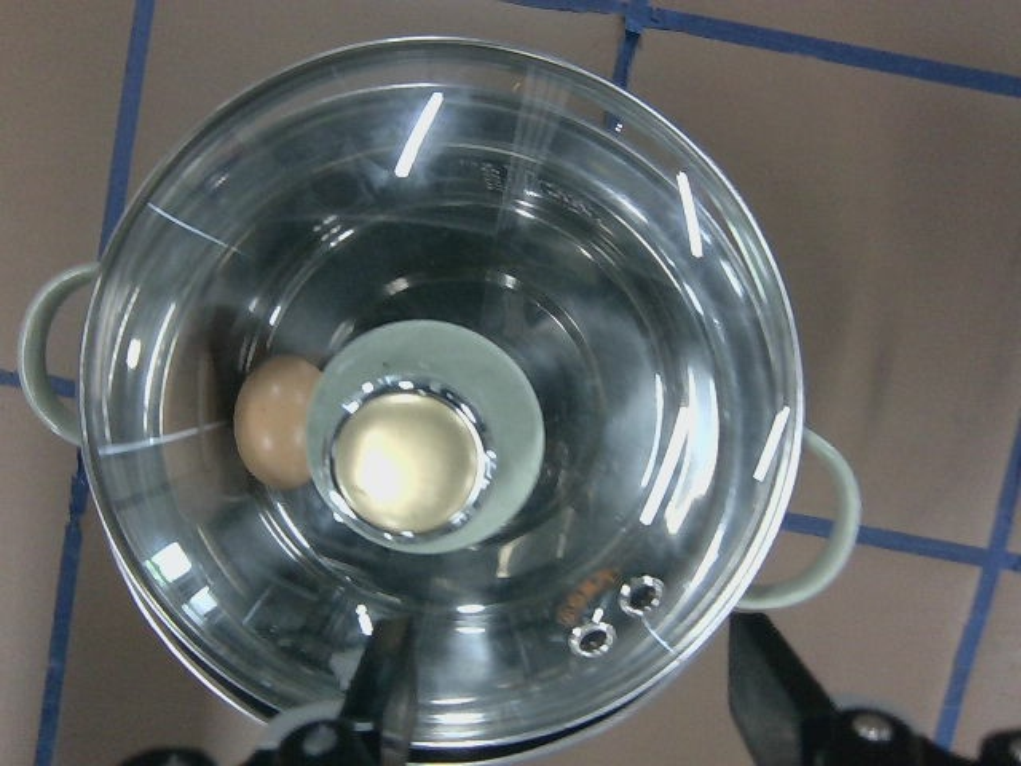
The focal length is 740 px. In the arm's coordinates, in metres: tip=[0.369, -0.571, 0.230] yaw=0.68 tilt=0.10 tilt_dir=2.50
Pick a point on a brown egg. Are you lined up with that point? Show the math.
Brown egg: at (272, 410)
Going straight down, the gripper lands at: (550, 501)
Offset right in the image ≈ -0.116 m
Offset up in the image ≈ 0.045 m
Image right, in the arm's axes = (cos(yaw), sin(yaw)) = (cos(0.68), sin(0.68)) = (0.778, 0.629)
Image up, in the arm's axes = (-sin(yaw), cos(yaw)) = (-0.629, 0.778)
Move = offset right · image right + offset up · image up = -0.116 · (0.778, 0.629) + 0.045 · (-0.629, 0.778) = (-0.119, -0.038) m
New position = tip + move = (0.369, -0.571) + (-0.119, -0.038) = (0.250, -0.609) m
Length of the move = √((-0.119)² + (-0.038)²) = 0.125 m
Lined up (within 0.02 m)? 0.125 ≥ 0.02, so no
